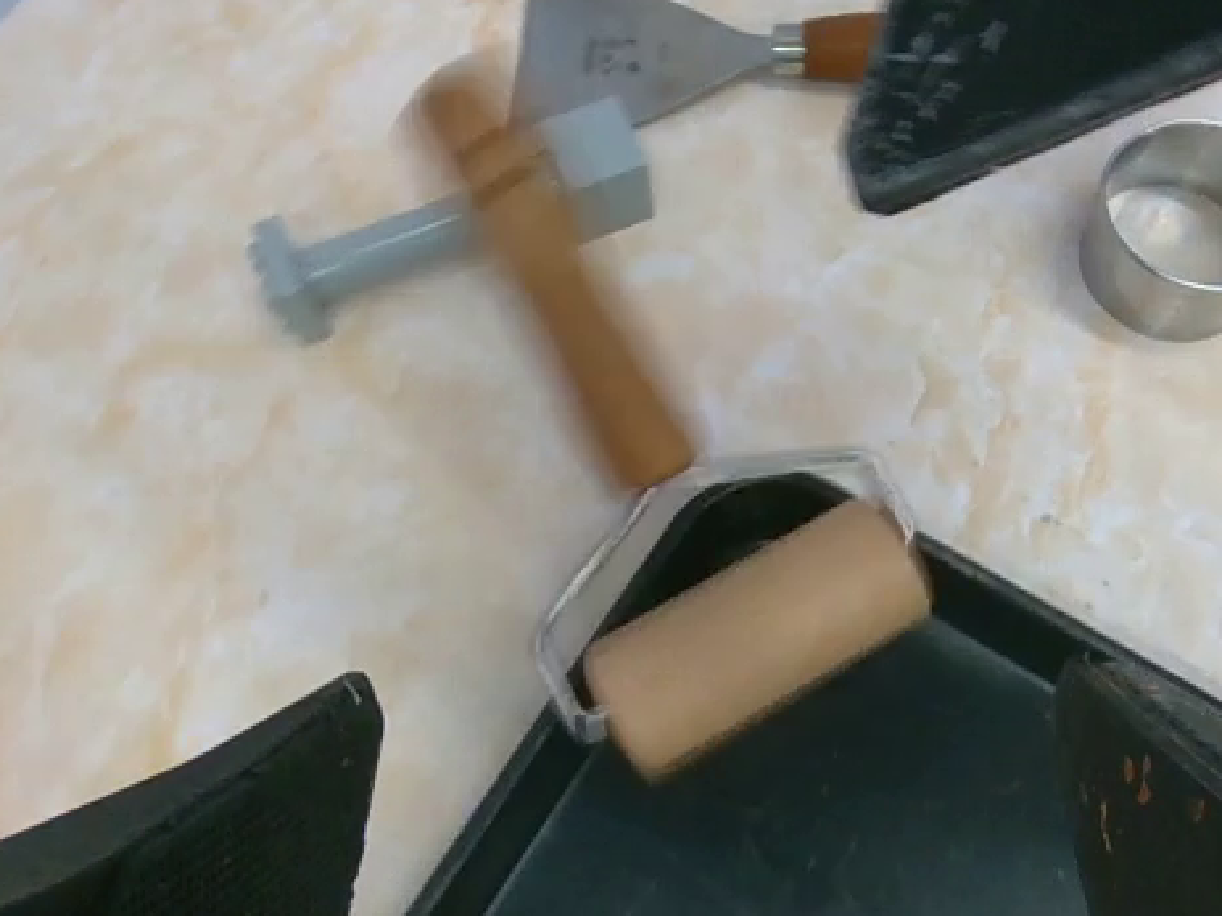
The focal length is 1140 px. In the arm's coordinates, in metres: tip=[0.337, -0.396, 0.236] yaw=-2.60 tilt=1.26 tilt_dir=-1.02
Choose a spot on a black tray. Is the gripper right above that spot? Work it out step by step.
Black tray: pixel (835, 877)
Where the gripper would land: (755, 875)
Offset right in the picture: about 0.024 m
Offset up in the picture: about -0.001 m
Picture right, in the arm's axes = (cos(yaw), sin(yaw)) = (cos(-2.60), sin(-2.60)) = (-0.857, -0.516)
Picture up, in the arm's axes = (-sin(yaw), cos(yaw)) = (0.516, -0.857)
Move = offset right * picture right + offset up * picture up = 0.024 * (-0.857, -0.516) + (-0.001) * (0.516, -0.857) = (-0.021, -0.012) m
Goal = tip + move = (0.337, -0.396) + (-0.021, -0.012) = (0.316, -0.408) m
Length of the move = sqrt((-0.021)^2 + (-0.012)^2) = 0.024 m
Lined up (within 0.02 m)? 0.024 >= 0.02, so no
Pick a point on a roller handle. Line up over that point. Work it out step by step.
Roller handle: pixel (523, 215)
Where the gripper would land: (755, 875)
Offset right in the picture: about -0.055 m
Offset up in the picture: about 0.144 m
Picture right, in the arm's axes = (cos(yaw), sin(yaw)) = (cos(-2.60), sin(-2.60)) = (-0.857, -0.516)
Picture up, in the arm's axes = (-sin(yaw), cos(yaw)) = (0.516, -0.857)
Move = offset right * picture right + offset up * picture up = -0.055 * (-0.857, -0.516) + 0.144 * (0.516, -0.857) = (0.121, -0.095) m
Goal = tip + move = (0.337, -0.396) + (0.121, -0.095) = (0.458, -0.491) m
Length of the move = sqrt(0.121^2 + (-0.095)^2) = 0.154 m
Lined up before the move (within 0.02 m)? 0.154 >= 0.02, so no
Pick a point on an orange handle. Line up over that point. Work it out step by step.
Orange handle: pixel (843, 32)
Where the gripper would land: (755, 875)
Offset right in the picture: about 0.035 m
Offset up in the picture: about 0.300 m
Picture right, in the arm's axes = (cos(yaw), sin(yaw)) = (cos(-2.60), sin(-2.60)) = (-0.857, -0.516)
Picture up, in the arm's axes = (-sin(yaw), cos(yaw)) = (0.516, -0.857)
Move = offset right * picture right + offset up * picture up = 0.035 * (-0.857, -0.516) + 0.300 * (0.516, -0.857) = (0.125, -0.275) m
Goal = tip + move = (0.337, -0.396) + (0.125, -0.275) = (0.462, -0.671) m
Length of the move = sqrt(0.125^2 + (-0.275)^2) = 0.302 m
Lined up before the move (within 0.02 m)? 0.302 >= 0.02, so no
